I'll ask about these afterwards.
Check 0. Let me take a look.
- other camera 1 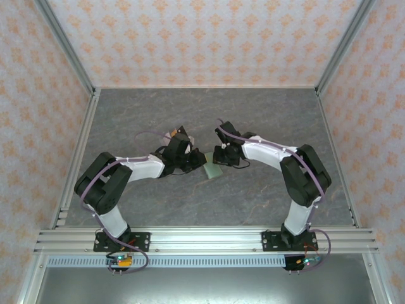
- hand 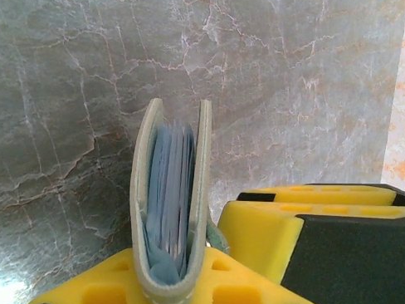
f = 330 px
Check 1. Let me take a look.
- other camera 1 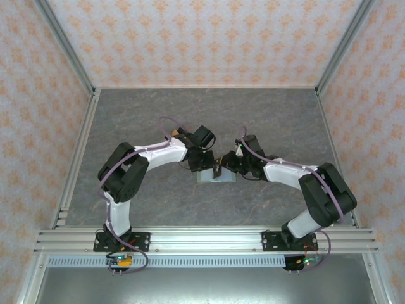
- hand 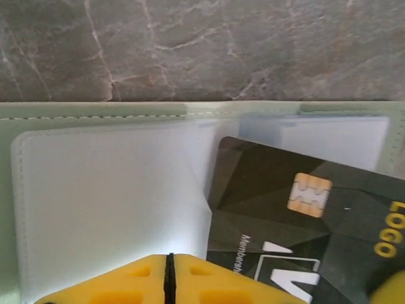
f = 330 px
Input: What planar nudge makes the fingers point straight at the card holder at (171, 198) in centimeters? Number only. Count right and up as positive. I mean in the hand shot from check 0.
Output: (0.0, 2.5)
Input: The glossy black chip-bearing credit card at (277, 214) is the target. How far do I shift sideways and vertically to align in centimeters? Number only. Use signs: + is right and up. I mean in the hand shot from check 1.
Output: (3.2, 1.3)
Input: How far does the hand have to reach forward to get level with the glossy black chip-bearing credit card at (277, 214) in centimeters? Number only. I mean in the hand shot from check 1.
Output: 0.9
